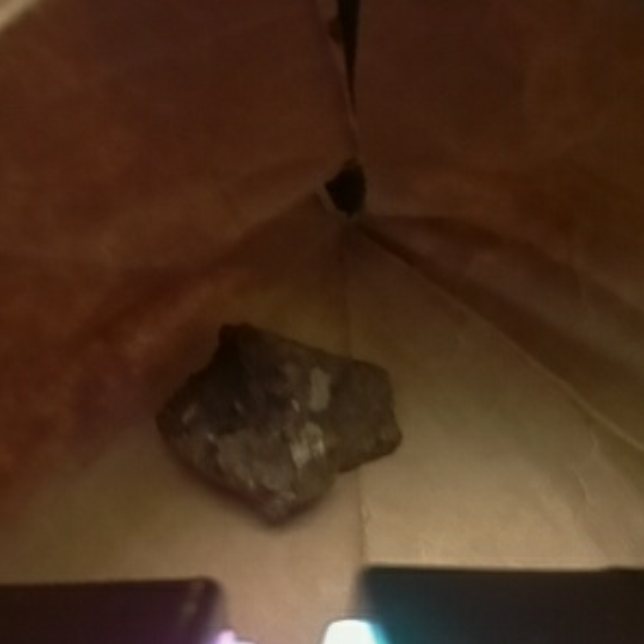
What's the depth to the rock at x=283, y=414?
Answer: 12.9 cm.
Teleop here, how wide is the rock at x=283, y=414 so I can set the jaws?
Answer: 3.2 cm.
